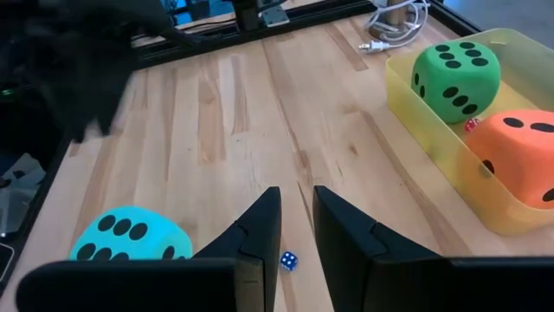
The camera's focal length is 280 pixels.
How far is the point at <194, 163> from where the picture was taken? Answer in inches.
I'd estimate 16.1 in.
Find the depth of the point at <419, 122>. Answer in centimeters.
Its depth is about 34.8 cm.
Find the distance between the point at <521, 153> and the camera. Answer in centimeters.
That's 23.0 cm.
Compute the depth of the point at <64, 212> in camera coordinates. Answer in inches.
It's about 15.1 in away.
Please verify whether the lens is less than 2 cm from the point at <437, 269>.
no
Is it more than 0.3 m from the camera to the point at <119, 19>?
no
